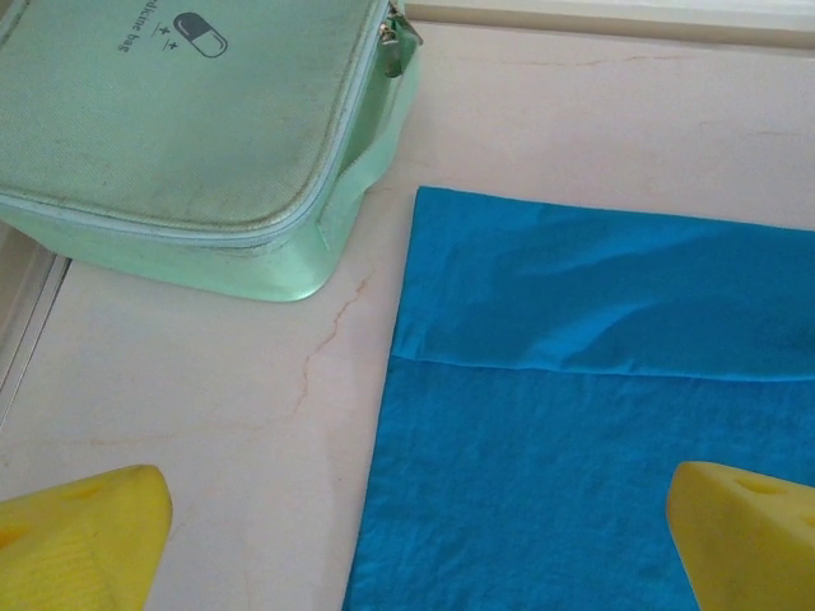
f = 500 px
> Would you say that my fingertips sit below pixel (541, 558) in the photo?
no
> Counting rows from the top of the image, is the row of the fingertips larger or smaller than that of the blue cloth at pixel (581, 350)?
larger
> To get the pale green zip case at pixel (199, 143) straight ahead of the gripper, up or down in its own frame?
up
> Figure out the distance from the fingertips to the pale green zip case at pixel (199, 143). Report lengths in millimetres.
231 mm
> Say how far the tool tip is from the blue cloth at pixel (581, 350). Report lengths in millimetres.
228 mm
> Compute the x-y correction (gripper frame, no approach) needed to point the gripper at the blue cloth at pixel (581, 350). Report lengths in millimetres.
100 mm right and 82 mm down
